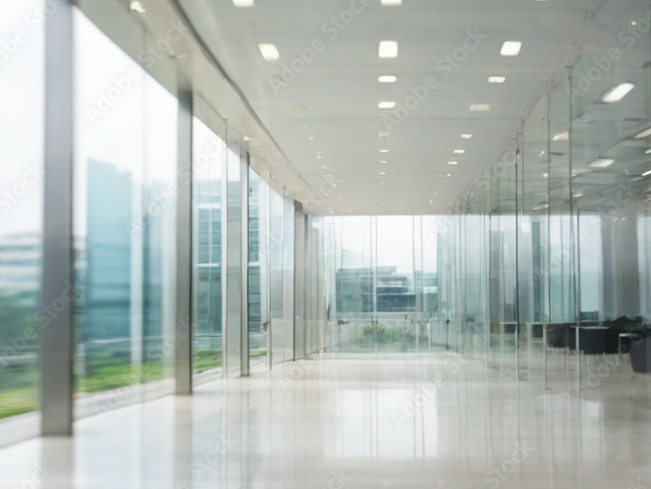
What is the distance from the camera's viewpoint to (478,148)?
1552 centimetres

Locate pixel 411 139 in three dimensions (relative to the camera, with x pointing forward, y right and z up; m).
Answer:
(14.64, 1.55, 1.88)

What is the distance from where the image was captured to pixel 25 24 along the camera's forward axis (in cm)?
811

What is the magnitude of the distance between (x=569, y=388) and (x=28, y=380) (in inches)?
303

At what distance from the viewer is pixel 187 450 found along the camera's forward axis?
24.0 feet

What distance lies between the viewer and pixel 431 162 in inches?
665

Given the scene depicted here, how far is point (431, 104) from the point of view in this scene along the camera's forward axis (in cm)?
1212

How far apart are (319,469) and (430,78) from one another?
6.15 metres

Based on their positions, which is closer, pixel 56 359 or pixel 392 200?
pixel 56 359

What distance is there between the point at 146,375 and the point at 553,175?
22.8 ft

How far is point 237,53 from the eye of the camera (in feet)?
33.4

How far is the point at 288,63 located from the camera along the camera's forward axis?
34.3ft

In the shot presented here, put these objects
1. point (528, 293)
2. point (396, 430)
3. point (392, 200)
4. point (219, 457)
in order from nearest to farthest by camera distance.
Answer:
point (219, 457) < point (396, 430) < point (528, 293) < point (392, 200)

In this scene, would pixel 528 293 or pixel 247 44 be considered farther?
pixel 528 293

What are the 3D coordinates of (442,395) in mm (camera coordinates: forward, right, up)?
(11890, 1726, -2227)

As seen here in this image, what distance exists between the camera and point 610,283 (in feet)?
36.3

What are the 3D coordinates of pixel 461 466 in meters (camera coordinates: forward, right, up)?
(6.33, 1.07, -1.75)

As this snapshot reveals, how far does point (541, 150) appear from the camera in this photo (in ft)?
43.3

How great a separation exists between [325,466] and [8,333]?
3.37m

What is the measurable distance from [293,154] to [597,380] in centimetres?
772

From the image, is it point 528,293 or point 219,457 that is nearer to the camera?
point 219,457

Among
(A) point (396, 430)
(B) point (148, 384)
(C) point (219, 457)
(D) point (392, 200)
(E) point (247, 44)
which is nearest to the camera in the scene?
(C) point (219, 457)

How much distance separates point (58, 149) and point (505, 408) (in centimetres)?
610
